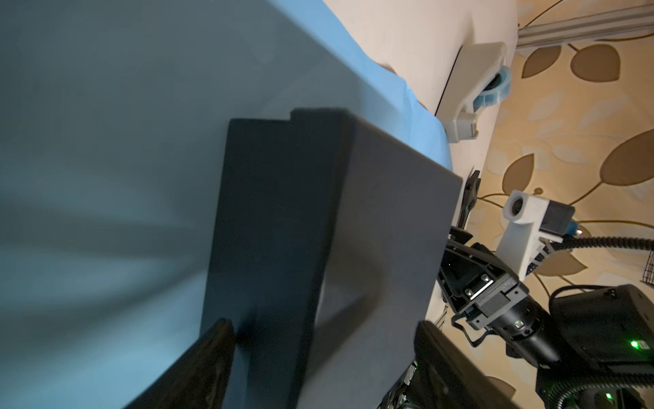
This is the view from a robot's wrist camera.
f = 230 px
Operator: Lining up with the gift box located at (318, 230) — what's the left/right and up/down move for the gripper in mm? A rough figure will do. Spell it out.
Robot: two millimetres left; forty-eight millimetres up
